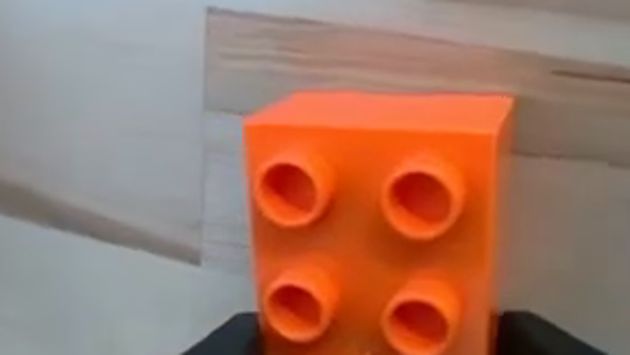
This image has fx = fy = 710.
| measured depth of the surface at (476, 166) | 81 millimeters |
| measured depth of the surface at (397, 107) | 91 millimeters |
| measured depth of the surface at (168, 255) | 122 millimeters |
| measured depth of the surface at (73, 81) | 118 millimeters |
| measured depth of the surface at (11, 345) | 144 millimeters |
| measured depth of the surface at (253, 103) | 107 millimeters |
